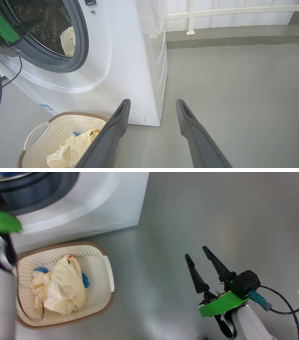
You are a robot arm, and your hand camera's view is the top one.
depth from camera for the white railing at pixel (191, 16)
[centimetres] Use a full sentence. The white railing at pixel (191, 16) is at a depth of 89.3 centimetres.
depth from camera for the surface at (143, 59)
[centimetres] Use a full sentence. The surface at (143, 59) is at a depth of 25.0 centimetres.
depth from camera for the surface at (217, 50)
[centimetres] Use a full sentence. The surface at (217, 50) is at a depth of 85.8 centimetres.
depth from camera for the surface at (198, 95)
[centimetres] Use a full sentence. The surface at (198, 95) is at a depth of 57.3 centimetres.
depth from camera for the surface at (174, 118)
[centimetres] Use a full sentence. The surface at (174, 118) is at a depth of 49.5 centimetres.
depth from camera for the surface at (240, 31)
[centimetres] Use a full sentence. The surface at (240, 31) is at a depth of 89.5 centimetres.
